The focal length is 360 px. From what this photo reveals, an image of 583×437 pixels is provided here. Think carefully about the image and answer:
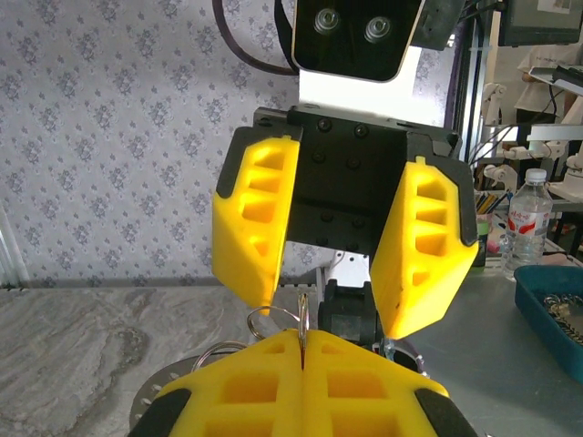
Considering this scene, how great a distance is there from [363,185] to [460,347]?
507 mm

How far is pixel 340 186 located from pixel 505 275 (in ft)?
2.379

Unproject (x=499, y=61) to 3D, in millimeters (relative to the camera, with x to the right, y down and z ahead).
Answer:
(370, -287, 642)

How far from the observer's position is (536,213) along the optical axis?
65.6cm

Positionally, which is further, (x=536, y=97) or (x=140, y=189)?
(x=140, y=189)

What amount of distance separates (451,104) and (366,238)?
61.1 cm

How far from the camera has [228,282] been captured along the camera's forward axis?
0.395 feet

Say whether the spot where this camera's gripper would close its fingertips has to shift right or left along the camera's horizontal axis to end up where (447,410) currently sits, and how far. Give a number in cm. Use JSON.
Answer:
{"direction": "right", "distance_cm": 2.3}

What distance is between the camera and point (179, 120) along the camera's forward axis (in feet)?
2.367

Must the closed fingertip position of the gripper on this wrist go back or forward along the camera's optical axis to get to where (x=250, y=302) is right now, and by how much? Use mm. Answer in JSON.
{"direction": "forward", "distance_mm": 19}

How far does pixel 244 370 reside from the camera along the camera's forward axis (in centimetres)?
7.1

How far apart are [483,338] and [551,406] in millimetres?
135

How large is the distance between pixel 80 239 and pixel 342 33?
873mm

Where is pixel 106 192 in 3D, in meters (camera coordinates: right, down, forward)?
(-0.418, -0.058, 0.781)

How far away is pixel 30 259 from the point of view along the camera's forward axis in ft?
2.781

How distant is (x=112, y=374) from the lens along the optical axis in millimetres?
540

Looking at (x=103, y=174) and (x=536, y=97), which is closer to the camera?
(x=536, y=97)

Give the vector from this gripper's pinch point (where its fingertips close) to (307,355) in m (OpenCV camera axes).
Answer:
(0.001, -0.006, -0.017)

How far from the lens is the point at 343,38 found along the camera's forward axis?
0.445 ft

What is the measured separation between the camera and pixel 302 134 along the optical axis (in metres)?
0.157

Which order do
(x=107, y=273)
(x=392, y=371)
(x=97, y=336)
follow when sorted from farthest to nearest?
(x=107, y=273) → (x=97, y=336) → (x=392, y=371)

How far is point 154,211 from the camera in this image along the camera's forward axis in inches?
31.29

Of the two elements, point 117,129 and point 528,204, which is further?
point 117,129

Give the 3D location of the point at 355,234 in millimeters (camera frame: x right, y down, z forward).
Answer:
(30, 8, 178)

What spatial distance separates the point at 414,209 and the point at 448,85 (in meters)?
0.657

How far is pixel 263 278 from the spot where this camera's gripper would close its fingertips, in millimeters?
23

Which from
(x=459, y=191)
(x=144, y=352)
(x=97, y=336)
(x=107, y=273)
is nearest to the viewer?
(x=459, y=191)
